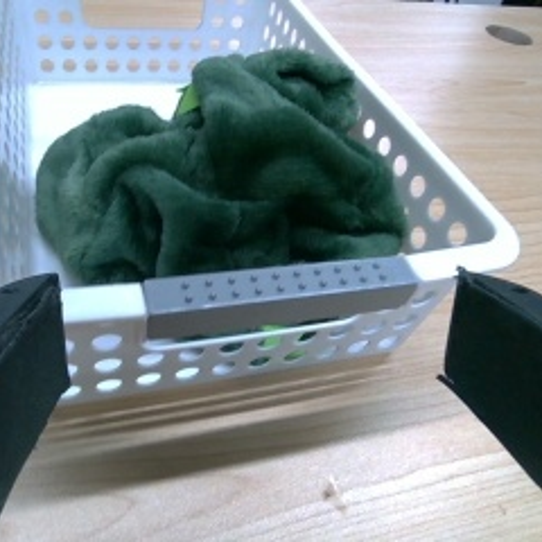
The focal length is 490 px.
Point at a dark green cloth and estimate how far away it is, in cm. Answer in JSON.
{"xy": [233, 186], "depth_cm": 18.4}
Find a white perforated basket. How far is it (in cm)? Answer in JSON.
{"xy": [59, 68], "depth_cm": 32.2}
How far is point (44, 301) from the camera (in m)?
0.086
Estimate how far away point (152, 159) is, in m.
0.177
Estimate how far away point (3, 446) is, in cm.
7.1
